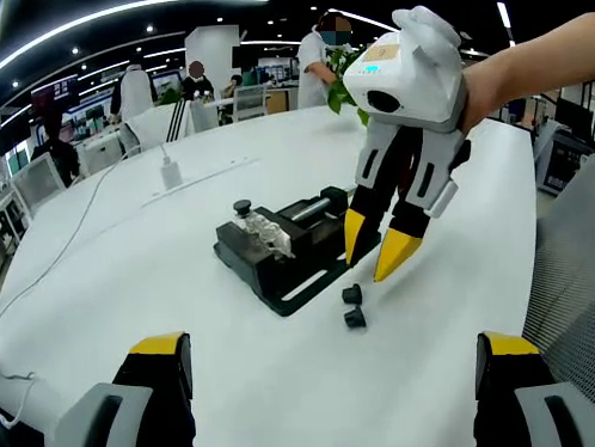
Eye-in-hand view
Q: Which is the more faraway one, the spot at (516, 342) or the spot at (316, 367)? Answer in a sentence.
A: The spot at (316, 367) is more distant.
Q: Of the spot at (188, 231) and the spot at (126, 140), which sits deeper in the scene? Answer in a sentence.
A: The spot at (126, 140) is further.
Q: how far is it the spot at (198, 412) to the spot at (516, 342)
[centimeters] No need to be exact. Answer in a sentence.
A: I get 20 cm.
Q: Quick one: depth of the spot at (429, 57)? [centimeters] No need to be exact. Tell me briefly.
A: Maybe 11 cm.
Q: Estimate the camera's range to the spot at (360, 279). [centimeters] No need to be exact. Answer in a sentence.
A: I'd say 23 cm.
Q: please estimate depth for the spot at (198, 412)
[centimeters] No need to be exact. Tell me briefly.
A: Estimated at 13 cm.
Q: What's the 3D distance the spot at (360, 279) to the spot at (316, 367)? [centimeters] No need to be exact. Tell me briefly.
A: Just about 10 cm.
